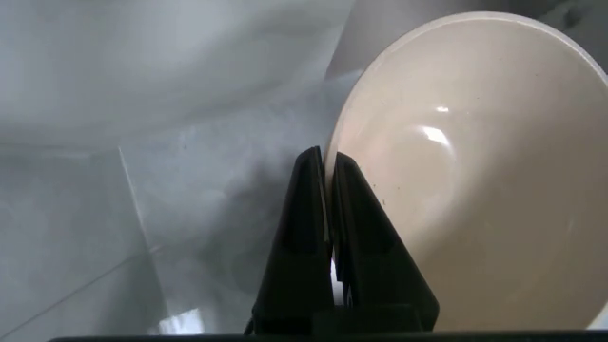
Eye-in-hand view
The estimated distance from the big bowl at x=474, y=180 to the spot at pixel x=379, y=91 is 8.3 centimeters.
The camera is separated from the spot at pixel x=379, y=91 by 14.5 centimeters.
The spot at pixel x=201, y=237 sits 66.9 centimeters from the camera.
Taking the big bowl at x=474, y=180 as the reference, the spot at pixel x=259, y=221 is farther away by 49.9 centimeters.
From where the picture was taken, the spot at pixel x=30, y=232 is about 38.4 centimeters away.
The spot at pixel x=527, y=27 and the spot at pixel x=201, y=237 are 65.7 centimeters apart.
